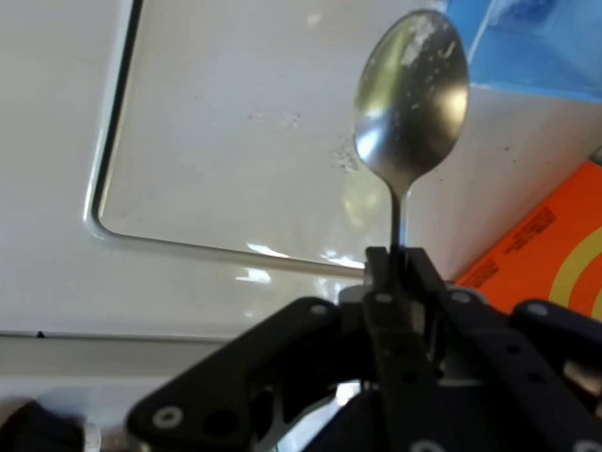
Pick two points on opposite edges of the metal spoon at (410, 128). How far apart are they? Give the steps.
Real size ≈ 3.4 cm
Endpoints: (355, 109), (454, 144)
Size in the image = √((454 - 355)² + (144 - 109)²) = 105 px
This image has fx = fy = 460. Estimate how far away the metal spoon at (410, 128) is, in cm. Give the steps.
Depth = focal length · real size / size in the image = 460 · 3.4 / 105 = 14.9 cm
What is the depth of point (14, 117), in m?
0.192
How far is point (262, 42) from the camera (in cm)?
19.3
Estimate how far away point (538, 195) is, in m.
0.312
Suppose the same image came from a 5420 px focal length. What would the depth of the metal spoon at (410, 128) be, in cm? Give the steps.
Depth = focal length · real size / size in the image = 5420 · 3.4 / 105 = 175.5 cm
